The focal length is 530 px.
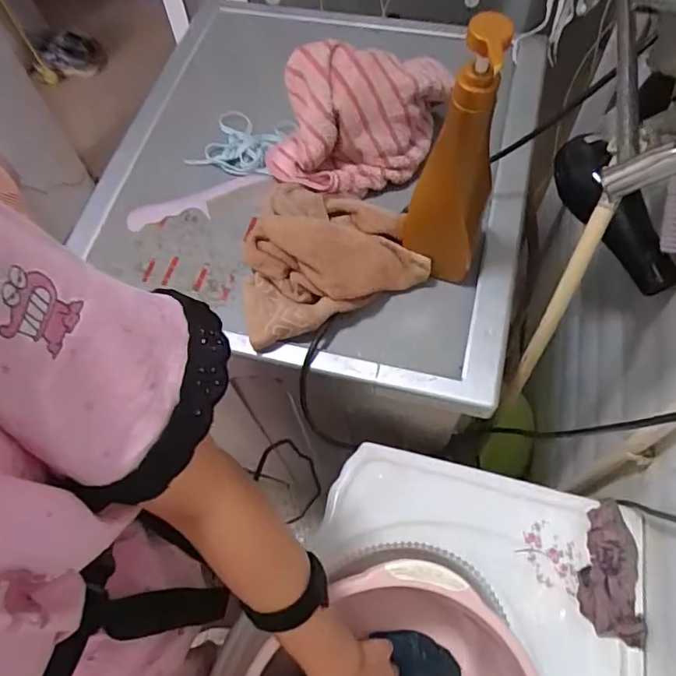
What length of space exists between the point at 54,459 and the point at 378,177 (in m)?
0.535

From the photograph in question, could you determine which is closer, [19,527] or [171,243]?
[19,527]

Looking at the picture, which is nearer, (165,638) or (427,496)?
(165,638)

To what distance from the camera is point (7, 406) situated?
0.781 ft

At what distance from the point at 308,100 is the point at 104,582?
55.3cm

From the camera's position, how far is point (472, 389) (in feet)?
1.881

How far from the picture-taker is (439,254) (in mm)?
718

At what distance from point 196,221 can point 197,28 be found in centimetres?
76.2

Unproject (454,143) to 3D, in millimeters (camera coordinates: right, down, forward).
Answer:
(124, -207, 567)

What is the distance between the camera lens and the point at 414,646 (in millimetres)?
619

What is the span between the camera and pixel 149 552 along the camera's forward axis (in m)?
0.466

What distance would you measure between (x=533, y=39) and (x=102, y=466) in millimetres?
838

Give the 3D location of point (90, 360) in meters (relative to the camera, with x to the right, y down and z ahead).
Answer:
(-0.118, 0.011, 0.255)

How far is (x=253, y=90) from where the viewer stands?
1.234m

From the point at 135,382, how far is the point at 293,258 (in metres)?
0.353

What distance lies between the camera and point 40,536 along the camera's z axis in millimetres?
259

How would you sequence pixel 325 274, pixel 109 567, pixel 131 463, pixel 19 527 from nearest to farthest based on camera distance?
pixel 19 527
pixel 131 463
pixel 109 567
pixel 325 274

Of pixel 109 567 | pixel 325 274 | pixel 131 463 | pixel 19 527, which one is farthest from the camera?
pixel 325 274

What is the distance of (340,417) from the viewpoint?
2.298 feet

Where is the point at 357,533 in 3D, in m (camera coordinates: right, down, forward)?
(0.024, 0.234, 0.636)

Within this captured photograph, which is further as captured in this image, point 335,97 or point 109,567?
point 335,97

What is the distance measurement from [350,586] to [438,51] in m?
0.795

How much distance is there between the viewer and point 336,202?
0.640 m
